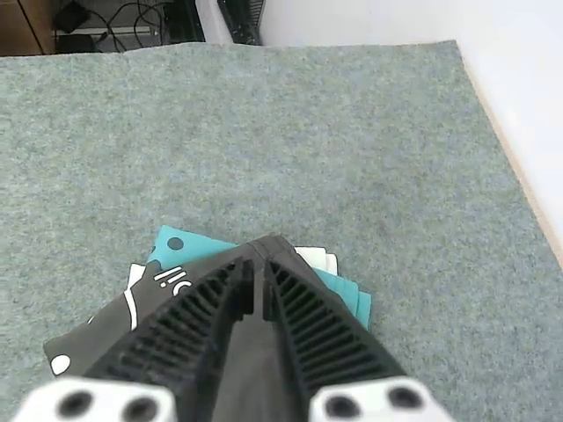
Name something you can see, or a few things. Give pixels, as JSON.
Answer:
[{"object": "dark shirt", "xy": [106, 326]}]

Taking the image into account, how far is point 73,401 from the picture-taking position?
7.3 centimetres

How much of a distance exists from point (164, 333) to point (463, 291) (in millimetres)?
320

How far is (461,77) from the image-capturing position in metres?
0.433

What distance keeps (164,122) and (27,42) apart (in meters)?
0.986

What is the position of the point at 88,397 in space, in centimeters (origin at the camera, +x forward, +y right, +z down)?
(7.3, -3.7, 3.4)

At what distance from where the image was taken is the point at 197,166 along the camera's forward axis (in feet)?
1.161

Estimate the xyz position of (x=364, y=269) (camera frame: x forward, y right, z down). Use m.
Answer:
(0.344, 0.066, 0.050)

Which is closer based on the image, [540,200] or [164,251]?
[164,251]

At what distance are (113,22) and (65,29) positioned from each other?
144 mm

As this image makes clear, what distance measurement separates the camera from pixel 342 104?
0.401 m

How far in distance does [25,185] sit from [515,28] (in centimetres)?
48.7

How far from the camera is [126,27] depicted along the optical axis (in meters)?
1.256

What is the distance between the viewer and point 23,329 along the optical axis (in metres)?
0.288

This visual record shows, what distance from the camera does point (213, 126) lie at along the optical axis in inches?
14.59

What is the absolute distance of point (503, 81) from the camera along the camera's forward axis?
0.437m
